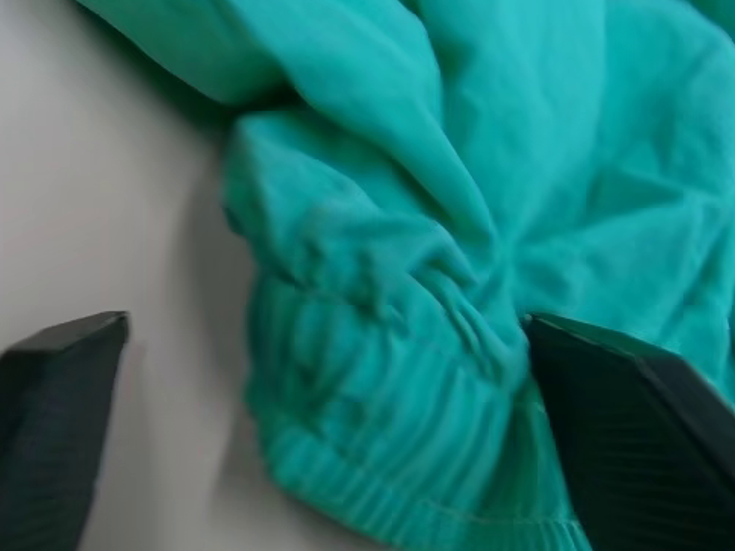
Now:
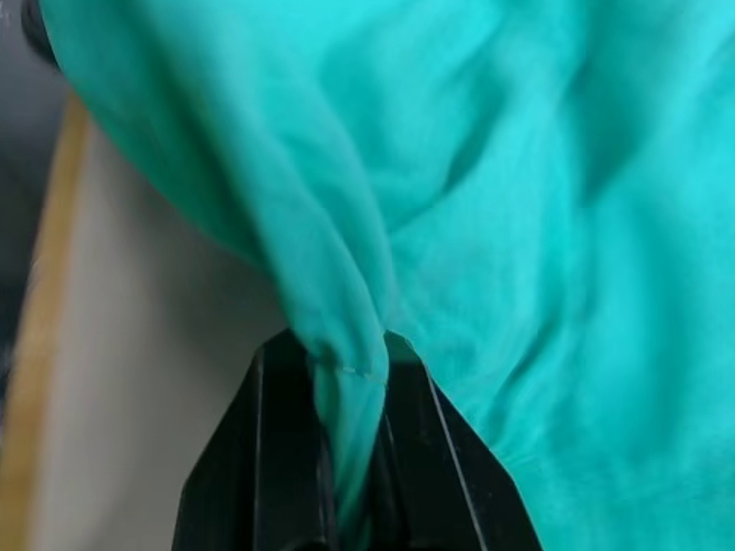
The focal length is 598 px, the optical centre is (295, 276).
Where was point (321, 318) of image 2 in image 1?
moved
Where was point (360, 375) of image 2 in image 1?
moved
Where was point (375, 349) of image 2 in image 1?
moved
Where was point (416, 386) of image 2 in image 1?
on the gripper
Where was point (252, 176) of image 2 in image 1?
moved
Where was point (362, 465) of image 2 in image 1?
moved
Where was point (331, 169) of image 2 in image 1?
moved
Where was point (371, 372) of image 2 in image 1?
moved
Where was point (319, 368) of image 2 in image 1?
moved
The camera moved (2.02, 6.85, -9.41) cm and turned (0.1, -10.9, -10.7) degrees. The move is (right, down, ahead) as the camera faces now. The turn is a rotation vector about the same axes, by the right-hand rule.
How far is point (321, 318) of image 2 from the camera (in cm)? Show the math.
In image 1: it moved, so can't triangulate
Depth by eye ≈ 6.8 cm
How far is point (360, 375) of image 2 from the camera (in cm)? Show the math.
In image 1: it moved, so can't triangulate
Depth by eye ≈ 6.7 cm
